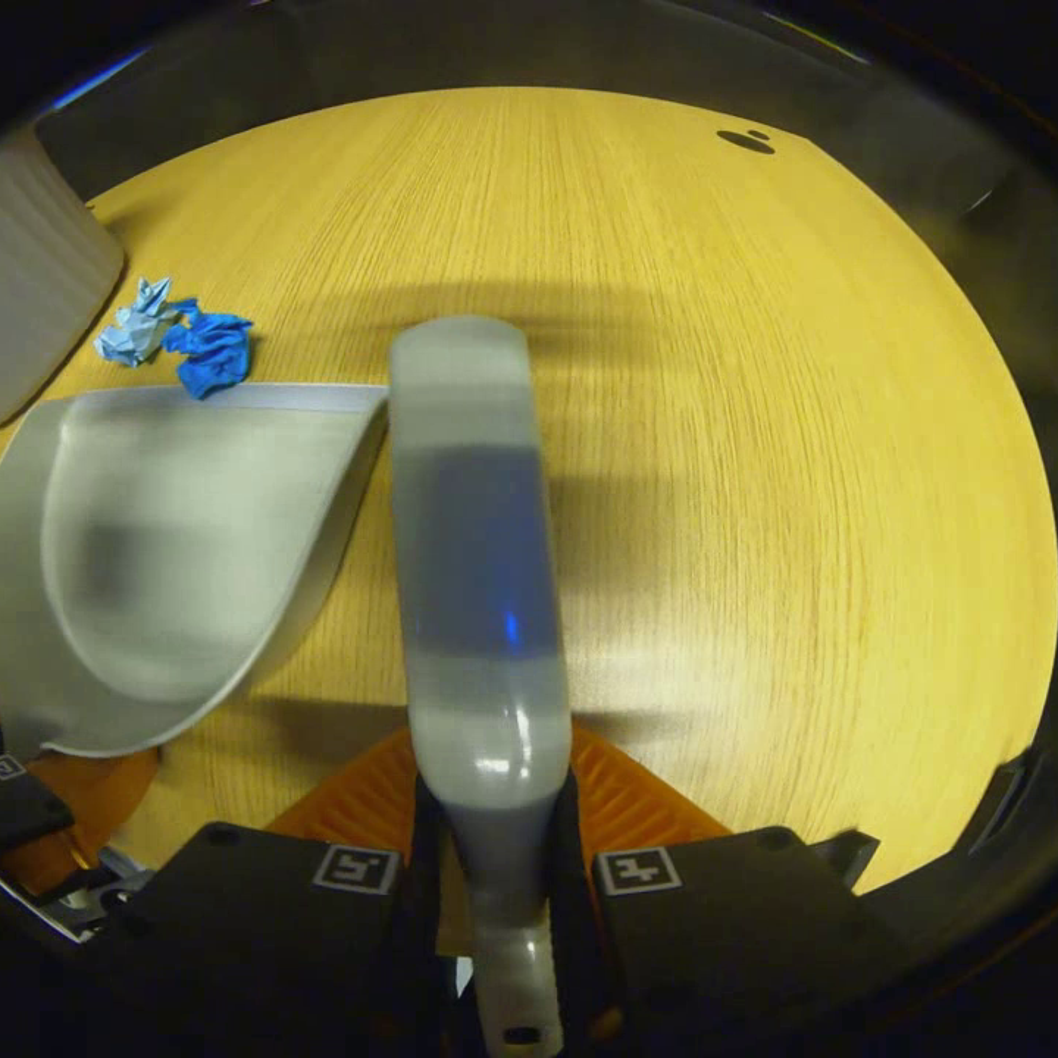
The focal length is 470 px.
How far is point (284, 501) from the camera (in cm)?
15.8
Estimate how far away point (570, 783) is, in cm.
9.6
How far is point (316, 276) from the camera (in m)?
0.18
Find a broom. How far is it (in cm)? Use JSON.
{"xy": [470, 557], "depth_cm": 9.8}
